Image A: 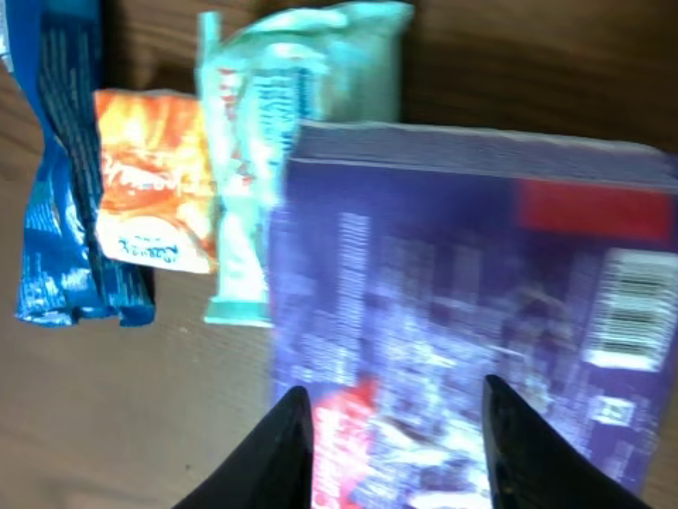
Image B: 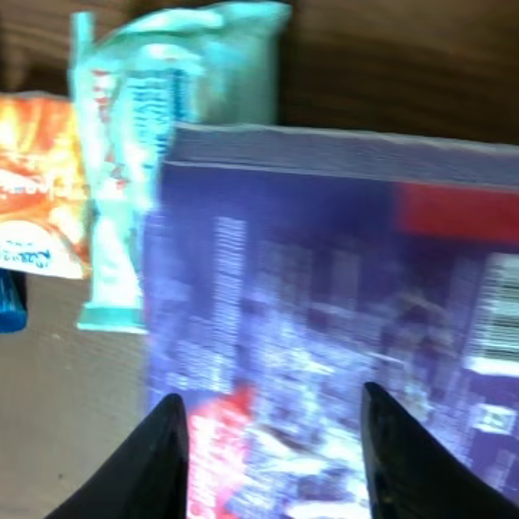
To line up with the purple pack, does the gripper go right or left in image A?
Right.

